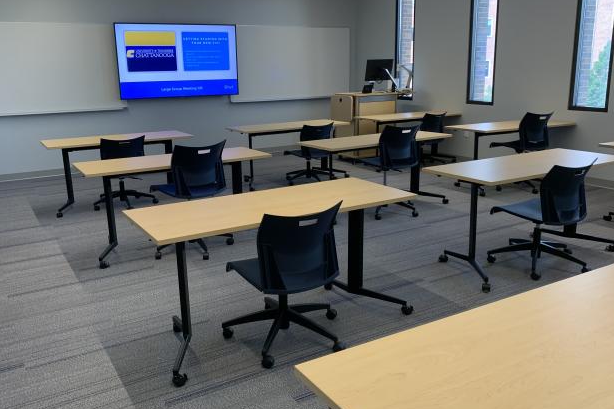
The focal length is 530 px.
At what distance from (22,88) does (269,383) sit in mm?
6300

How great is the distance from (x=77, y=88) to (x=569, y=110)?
6.59 meters

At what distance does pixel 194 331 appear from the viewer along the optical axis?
123 inches

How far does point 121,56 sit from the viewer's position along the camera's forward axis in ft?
24.8

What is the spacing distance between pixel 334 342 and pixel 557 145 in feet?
17.1

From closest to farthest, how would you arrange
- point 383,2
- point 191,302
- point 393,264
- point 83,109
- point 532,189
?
1. point 191,302
2. point 393,264
3. point 532,189
4. point 83,109
5. point 383,2

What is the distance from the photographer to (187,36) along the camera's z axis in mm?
8026

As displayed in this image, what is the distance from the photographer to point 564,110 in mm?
6665

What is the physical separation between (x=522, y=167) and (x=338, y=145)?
191 centimetres

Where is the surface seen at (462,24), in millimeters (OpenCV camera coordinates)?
(2277, -2639, 7779)

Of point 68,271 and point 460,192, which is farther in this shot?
point 460,192

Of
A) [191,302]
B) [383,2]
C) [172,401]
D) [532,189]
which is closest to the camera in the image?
[172,401]

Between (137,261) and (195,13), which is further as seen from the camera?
(195,13)

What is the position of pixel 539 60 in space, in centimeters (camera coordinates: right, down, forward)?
(299, -185, 685)

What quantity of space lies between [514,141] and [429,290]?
3.78m

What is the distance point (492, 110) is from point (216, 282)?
5.39 metres

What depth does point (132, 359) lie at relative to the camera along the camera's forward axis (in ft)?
9.26

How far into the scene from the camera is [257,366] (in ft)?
9.01

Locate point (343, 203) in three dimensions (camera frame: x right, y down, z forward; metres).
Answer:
(0.21, -0.01, 2.99)

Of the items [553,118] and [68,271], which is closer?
[68,271]

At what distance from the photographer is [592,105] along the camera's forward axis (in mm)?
6411

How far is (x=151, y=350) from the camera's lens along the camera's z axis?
2.91 metres

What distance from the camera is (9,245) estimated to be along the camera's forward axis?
184 inches
